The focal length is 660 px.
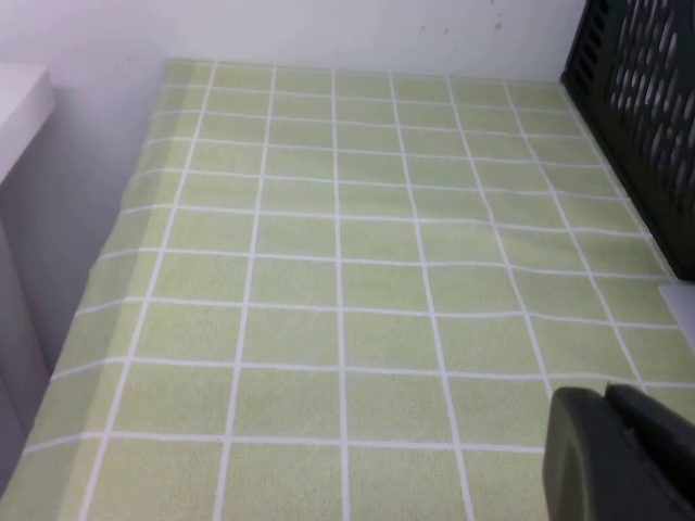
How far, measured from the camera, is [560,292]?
36.1 cm

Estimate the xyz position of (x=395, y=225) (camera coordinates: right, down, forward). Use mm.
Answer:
(27, -25, 392)

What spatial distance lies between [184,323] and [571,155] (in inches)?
12.24

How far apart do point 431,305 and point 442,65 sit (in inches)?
11.28

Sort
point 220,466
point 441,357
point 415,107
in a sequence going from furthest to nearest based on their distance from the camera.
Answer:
point 415,107 > point 441,357 > point 220,466

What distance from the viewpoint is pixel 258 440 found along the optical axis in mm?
270

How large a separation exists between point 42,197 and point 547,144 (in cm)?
44.3

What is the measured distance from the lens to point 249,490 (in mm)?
253

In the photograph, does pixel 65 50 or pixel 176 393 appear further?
pixel 65 50

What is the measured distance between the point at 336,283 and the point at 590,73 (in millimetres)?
305

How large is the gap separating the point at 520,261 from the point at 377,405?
0.458ft

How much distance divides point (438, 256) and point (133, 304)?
16.5cm

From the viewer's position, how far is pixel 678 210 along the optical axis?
1.286ft

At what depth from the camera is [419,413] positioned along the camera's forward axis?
28.9 centimetres

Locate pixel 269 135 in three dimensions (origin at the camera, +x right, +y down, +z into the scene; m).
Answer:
(-0.056, -0.091, 0.457)

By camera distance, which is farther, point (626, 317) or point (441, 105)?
point (441, 105)

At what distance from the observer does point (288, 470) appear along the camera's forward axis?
261 mm

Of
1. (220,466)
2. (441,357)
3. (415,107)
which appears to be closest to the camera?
(220,466)

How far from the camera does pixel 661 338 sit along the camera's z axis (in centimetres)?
34.3

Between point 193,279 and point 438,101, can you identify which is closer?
point 193,279

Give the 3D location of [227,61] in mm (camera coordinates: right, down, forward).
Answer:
(-99, -166, 535)

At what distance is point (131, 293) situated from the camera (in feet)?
1.068

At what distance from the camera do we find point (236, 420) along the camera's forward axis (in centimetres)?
27.6
